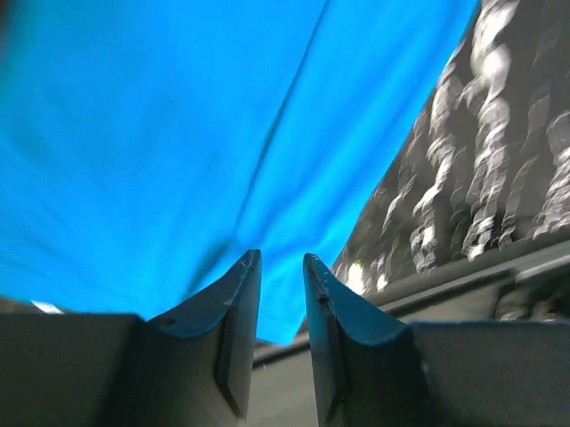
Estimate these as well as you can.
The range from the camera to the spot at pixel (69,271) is 20.5 centimeters.
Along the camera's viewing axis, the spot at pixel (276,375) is 30.4 centimeters out.
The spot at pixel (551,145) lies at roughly 30.9 centimeters from the camera.
